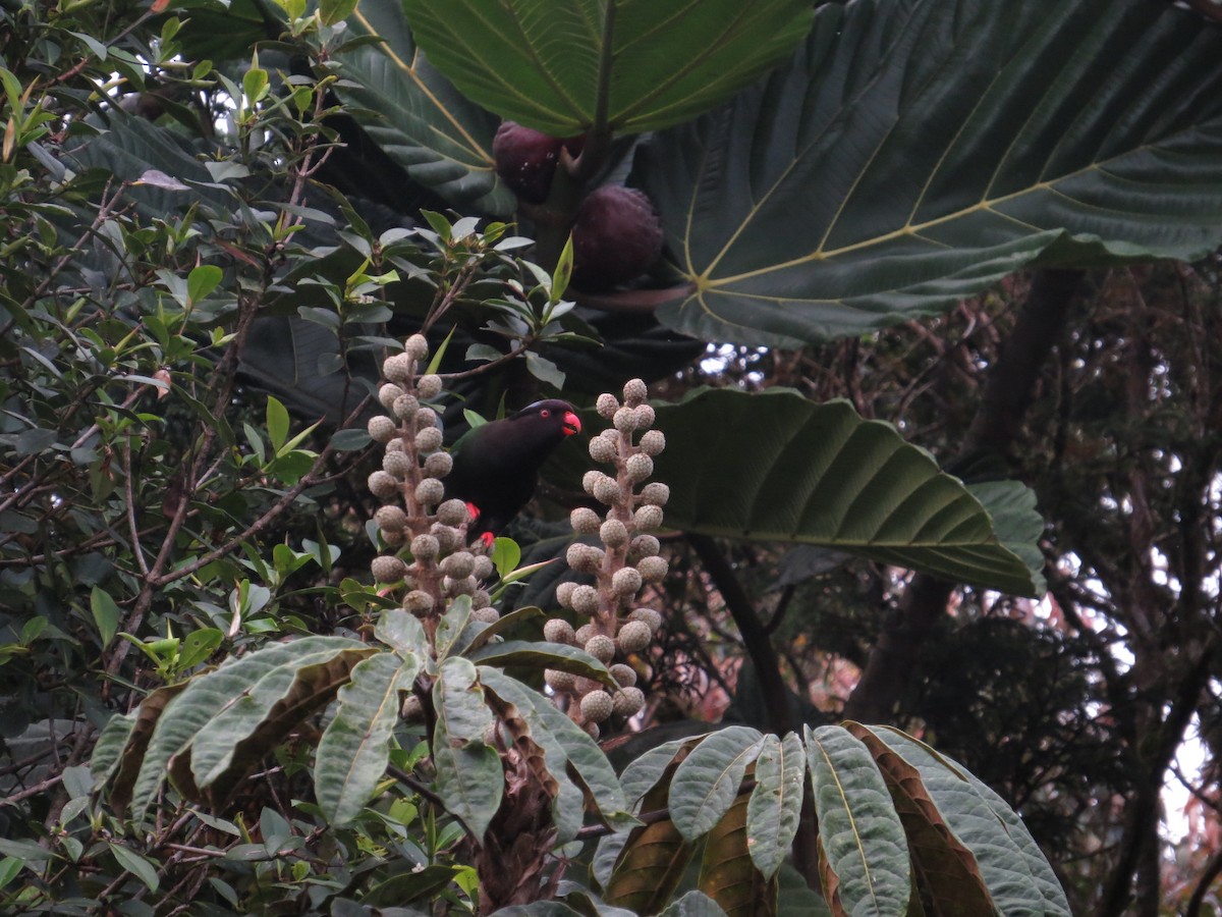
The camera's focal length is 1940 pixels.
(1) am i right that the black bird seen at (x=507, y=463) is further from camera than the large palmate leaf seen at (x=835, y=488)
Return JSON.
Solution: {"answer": false}
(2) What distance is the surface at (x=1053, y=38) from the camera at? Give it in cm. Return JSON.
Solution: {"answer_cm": 184.5}
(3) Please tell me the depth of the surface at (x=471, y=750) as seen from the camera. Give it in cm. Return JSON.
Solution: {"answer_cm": 104.2}
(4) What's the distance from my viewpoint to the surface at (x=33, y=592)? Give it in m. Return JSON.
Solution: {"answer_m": 1.342}
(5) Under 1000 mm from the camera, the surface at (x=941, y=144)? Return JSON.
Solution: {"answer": false}
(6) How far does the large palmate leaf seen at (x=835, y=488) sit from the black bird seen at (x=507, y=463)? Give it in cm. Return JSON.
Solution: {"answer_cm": 42.5}
